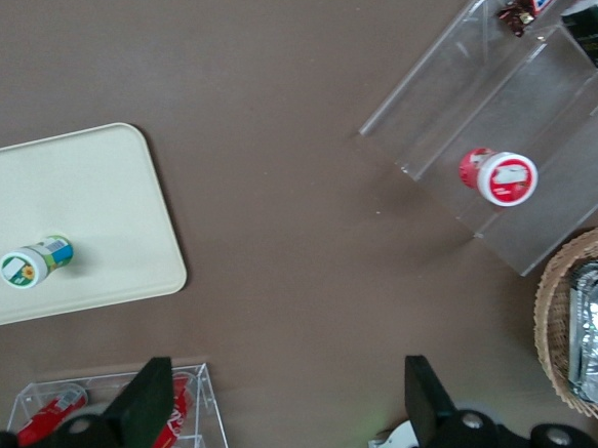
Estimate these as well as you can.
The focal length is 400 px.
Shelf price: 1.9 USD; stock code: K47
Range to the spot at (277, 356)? 0.657 metres
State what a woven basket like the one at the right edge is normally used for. It is normally used for holding or carrying items.
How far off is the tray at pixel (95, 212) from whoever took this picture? 0.605 metres
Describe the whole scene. A brown-grey tabletop is seen from above, with several containers placed around its edges. There is a pale flat tray, clear plastic containers and a woven basket, each with small packaged items in or on it. Dark gripper fingers reach in from the bottom of the view.
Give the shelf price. 1.9 USD
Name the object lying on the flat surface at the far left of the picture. It is a small bottle with a white cap and a green, yellow and blue label.
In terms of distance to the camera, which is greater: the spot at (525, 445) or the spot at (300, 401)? The spot at (300, 401)
